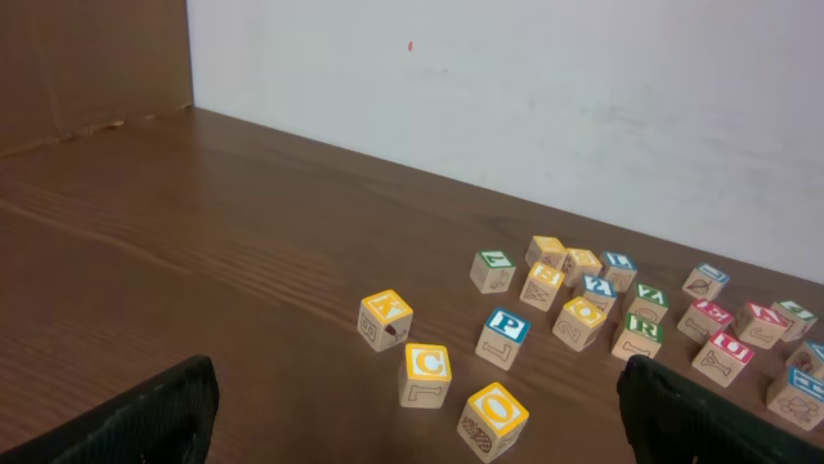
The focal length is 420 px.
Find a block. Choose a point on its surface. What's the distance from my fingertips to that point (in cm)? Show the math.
Where the fingertips would meet: at (410, 380), depth ≈ 9.5 cm
Block: at (425, 374), depth ≈ 26.9 cm
Forward = object depth − fingertip depth = 26.9 − 9.5 = 17.4 cm
Right of the fingertips ≈ 0.8 cm
Down from the fingertips ≈ 5.8 cm
Total distance = √(forward² + right² + down²) = √(17.4² + 0.8² + 5.8²) = 18.4 cm
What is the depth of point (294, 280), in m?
0.369
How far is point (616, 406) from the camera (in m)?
0.315
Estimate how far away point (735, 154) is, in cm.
51.8
